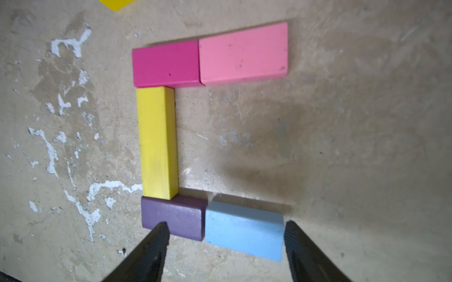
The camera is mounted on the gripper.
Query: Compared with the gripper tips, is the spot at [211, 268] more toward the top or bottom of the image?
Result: The spot at [211, 268] is nearer the bottom of the image than the gripper tips.
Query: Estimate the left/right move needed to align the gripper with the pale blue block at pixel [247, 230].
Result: It comes to 1.7 centimeters right.
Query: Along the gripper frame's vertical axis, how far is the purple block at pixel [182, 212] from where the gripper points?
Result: The TCP, moving up or down in the tool frame to center on the purple block at pixel [182, 212], needs to go 2.3 centimeters down.
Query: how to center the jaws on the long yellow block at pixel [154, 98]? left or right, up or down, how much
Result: Adjust 5.8 centimeters left and 5.8 centimeters up.
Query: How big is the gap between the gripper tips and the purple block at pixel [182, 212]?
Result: The purple block at pixel [182, 212] is 5.4 centimeters away.
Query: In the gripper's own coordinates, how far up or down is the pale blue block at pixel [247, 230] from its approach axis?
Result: For the arm to point straight at the pale blue block at pixel [247, 230], its up/down shift in the gripper frame is 2.4 centimeters down.
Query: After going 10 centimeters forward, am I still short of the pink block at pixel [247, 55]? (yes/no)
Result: no
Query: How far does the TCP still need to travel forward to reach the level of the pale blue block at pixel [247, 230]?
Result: Still 1.8 centimeters.
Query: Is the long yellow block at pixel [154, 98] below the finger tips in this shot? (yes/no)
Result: No.
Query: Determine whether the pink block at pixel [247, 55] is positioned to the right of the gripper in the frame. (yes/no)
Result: yes
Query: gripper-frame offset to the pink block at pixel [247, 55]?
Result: Measured from the fingertips in the gripper's frame, the pink block at pixel [247, 55] lies 1.4 centimeters right, 8.8 centimeters up and 5.6 centimeters forward.
